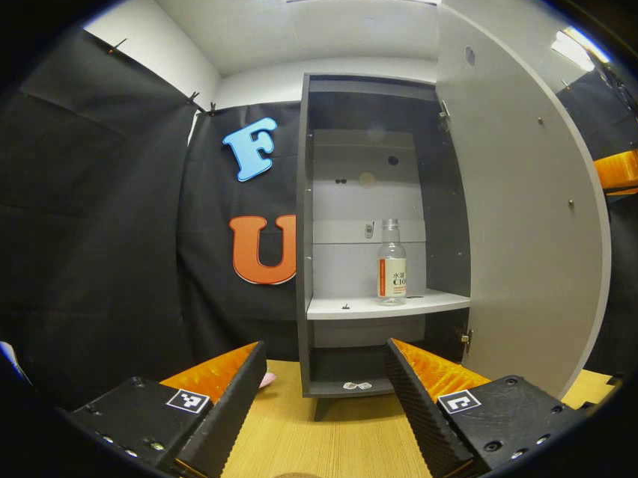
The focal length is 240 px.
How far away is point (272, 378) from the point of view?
544 mm

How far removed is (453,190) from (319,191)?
0.40 metres

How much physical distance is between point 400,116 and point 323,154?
286 millimetres

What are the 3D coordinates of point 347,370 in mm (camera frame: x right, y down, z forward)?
(65, 372, 509)

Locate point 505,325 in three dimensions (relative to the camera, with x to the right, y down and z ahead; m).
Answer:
(0.314, 0.170, 0.291)

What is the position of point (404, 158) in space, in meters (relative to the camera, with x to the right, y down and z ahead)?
(0.287, -0.308, 0.730)

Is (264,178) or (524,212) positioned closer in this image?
(524,212)

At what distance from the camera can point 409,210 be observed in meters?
0.70

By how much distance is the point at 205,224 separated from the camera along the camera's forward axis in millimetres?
937

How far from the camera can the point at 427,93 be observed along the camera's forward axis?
487mm

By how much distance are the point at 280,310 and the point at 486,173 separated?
0.82m

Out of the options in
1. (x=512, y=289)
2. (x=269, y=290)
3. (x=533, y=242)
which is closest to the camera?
(x=533, y=242)

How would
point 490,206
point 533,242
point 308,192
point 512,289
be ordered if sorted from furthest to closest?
point 308,192 → point 490,206 → point 512,289 → point 533,242

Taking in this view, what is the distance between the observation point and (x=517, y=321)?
0.26m

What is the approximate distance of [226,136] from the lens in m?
1.02

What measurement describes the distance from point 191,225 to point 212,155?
393 mm

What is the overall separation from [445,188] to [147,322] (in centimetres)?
113.6

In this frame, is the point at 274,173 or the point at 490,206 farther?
the point at 274,173

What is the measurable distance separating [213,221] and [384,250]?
0.75 meters

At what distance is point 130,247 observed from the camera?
693 millimetres

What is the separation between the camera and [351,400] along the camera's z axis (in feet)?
1.73

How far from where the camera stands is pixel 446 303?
1.368 feet

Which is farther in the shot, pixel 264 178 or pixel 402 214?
pixel 264 178
